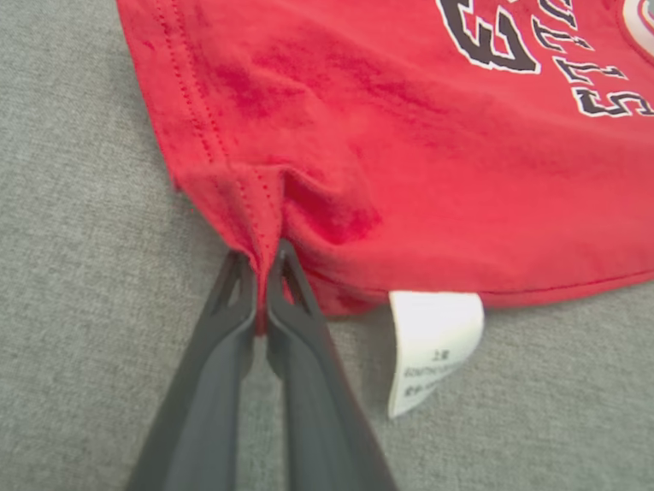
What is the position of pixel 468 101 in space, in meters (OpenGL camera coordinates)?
(0.052, 0.054, -0.166)

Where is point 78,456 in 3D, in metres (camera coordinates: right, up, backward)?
(-0.055, -0.048, -0.085)

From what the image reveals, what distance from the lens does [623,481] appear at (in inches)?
5.30

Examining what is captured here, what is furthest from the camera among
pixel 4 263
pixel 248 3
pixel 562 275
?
pixel 562 275

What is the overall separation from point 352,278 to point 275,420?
4.2cm

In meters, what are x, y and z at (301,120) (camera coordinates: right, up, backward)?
(-0.008, 0.039, -0.130)

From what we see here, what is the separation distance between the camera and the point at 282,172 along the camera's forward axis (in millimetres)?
113

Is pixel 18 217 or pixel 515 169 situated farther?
pixel 515 169

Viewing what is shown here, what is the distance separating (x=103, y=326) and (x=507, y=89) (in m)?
0.20

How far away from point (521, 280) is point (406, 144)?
0.06m

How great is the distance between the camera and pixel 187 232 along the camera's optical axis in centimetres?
11.7

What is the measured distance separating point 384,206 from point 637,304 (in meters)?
0.10

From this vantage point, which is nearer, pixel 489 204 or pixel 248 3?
pixel 248 3

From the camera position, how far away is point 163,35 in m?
0.12

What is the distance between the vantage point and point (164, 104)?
12.1 centimetres

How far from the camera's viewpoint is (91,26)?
0.473 feet

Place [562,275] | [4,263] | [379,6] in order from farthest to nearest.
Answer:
[379,6] → [562,275] → [4,263]

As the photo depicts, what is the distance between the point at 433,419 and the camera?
120 millimetres

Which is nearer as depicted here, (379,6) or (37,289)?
(37,289)

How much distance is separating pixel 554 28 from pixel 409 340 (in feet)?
0.86

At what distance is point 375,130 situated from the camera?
0.15 meters

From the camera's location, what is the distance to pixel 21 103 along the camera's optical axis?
11.6cm

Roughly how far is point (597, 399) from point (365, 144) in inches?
4.24
